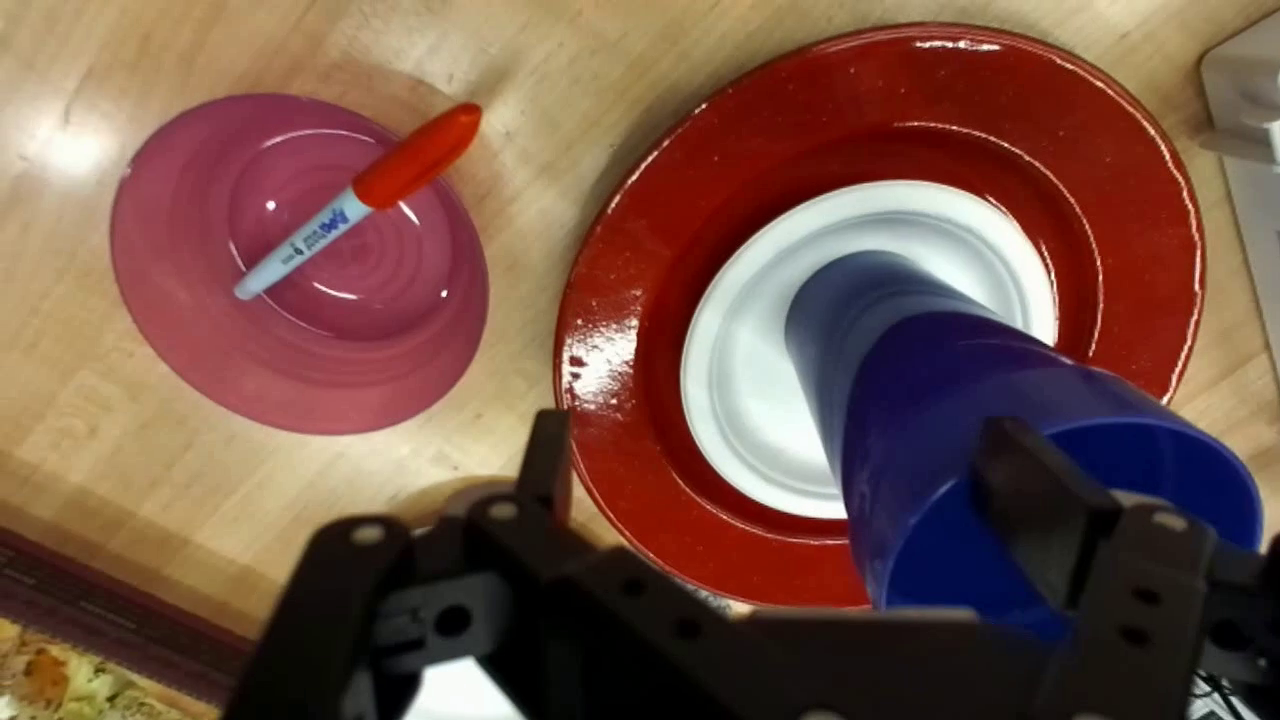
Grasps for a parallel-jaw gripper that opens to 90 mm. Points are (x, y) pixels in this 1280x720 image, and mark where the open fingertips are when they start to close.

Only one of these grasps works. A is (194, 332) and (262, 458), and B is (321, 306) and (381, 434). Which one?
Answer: B

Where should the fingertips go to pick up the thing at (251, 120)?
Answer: [[274, 195], [362, 260]]

